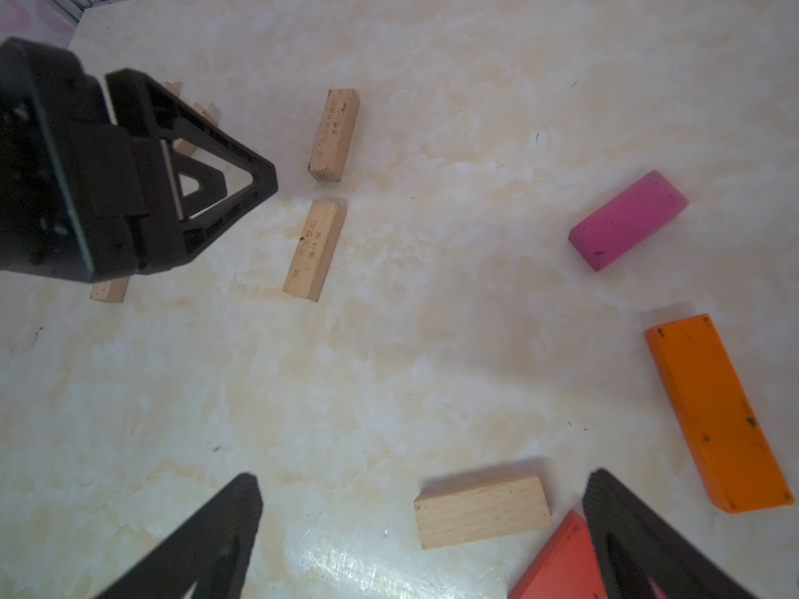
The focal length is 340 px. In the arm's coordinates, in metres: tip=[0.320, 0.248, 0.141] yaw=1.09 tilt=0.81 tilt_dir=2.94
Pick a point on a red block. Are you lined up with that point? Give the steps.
Red block: at (559, 565)
Spot straight below the gripper: (474, 450)
Gap right in the image ≈ 0.043 m
Gap up in the image ≈ -0.050 m
Image right, in the arm's axes = (cos(yaw), sin(yaw)) = (cos(1.09), sin(1.09)) = (0.462, 0.887)
Image up, in the arm's axes = (-sin(yaw), cos(yaw)) = (-0.887, 0.462)
Move = gap right × image right + gap up × image up = 0.043 × (0.462, 0.887) + (-0.050) × (-0.887, 0.462) = (0.064, 0.015) m
Goal = tip + move = (0.320, 0.248) + (0.064, 0.015) = (0.384, 0.263) m
Length of the move = √(0.064² + 0.015²) = 0.066 m
Lined up (within 0.02 m)? 0.066 ≥ 0.02, so no
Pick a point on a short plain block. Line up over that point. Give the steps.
Short plain block: at (481, 509)
Spot straight below the gripper: (474, 450)
Gap right in the image ≈ 0.005 m
Gap up in the image ≈ -0.028 m
Image right, in the arm's axes = (cos(yaw), sin(yaw)) = (cos(1.09), sin(1.09)) = (0.462, 0.887)
Image up, in the arm's axes = (-sin(yaw), cos(yaw)) = (-0.887, 0.462)
Move = gap right × image right + gap up × image up = 0.005 × (0.462, 0.887) + (-0.028) × (-0.887, 0.462) = (0.027, -0.009) m
Goal = tip + move = (0.320, 0.248) + (0.027, -0.009) = (0.347, 0.239) m
Length of the move = √(0.027² + (-0.009)²) = 0.028 m
Lined up to begin with (within 0.02 m)? 0.028 ≥ 0.02, so no
